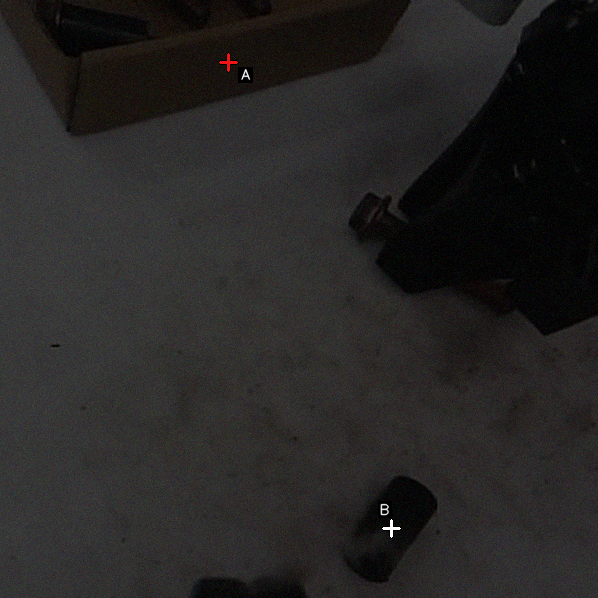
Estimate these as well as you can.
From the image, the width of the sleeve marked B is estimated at 0.02 m.
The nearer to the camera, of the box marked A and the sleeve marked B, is the sleeve.
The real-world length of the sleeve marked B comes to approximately 0.04 m.
